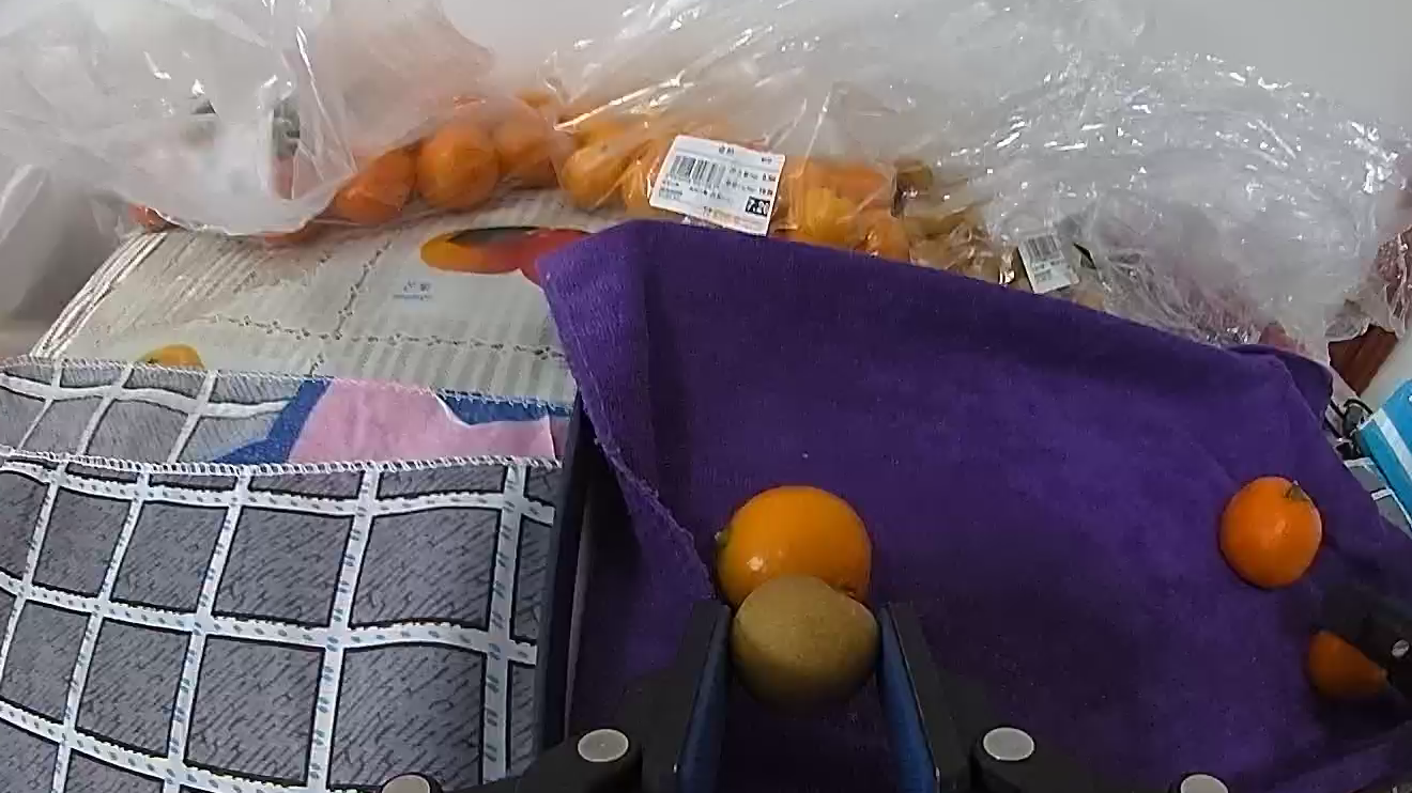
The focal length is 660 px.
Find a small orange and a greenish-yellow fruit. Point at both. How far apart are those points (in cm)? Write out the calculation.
Small orange: pixel (1273, 529), depth ≈ 19.2 cm
Greenish-yellow fruit: pixel (803, 644), depth ≈ 10.5 cm
Difference in the image plane ≈ 17.0 cm
Depth difference = 19.2 - 10.5 = 8.7 cm
Distance = √(difference in the image plane² + depth difference²) = √(17.0² + 8.7²) = 19.1 cm
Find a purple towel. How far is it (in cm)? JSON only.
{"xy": [1041, 466], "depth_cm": 22.1}
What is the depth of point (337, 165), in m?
0.168
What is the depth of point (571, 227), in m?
0.262
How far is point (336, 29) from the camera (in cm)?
11.9
